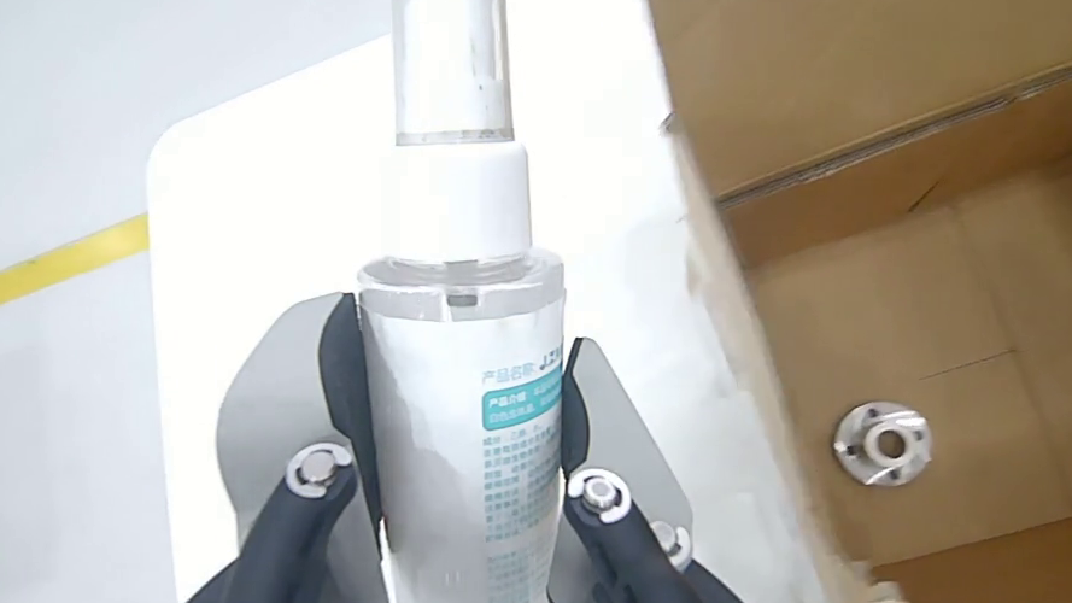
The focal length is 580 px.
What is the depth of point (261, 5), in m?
1.316
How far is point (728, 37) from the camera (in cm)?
23.2
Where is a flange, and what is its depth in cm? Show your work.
Position in the image: (879, 441)
Opposite edges: (882, 402), (882, 486)
Apparent size = 486 − 402 = 84 px
True size ≈ 5.6 cm
Distance = focal length × true size ÷ apparent size = 580 × 5.6 ÷ 84 = 38.7 cm
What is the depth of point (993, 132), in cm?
28.1
